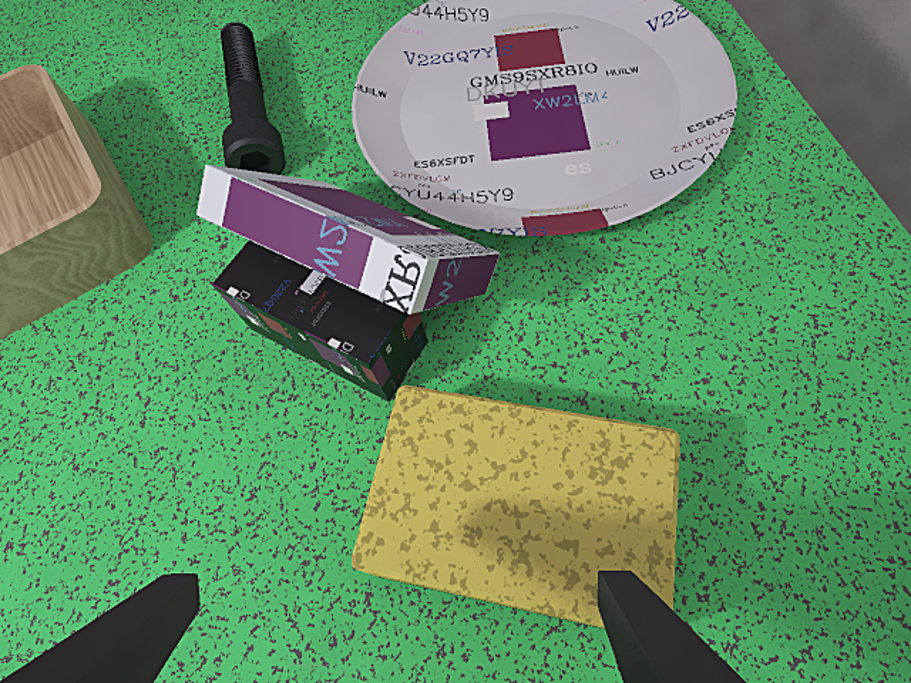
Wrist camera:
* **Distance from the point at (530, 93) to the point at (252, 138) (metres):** 0.154
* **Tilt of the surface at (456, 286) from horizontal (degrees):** 90
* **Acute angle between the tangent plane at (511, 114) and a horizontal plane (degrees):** 0
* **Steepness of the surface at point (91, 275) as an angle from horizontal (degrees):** 90
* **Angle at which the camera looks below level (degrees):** 63
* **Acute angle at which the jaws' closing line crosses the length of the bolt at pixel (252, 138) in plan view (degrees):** 75
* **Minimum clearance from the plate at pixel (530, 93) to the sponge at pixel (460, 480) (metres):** 0.087
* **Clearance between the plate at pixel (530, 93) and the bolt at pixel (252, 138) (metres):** 0.039
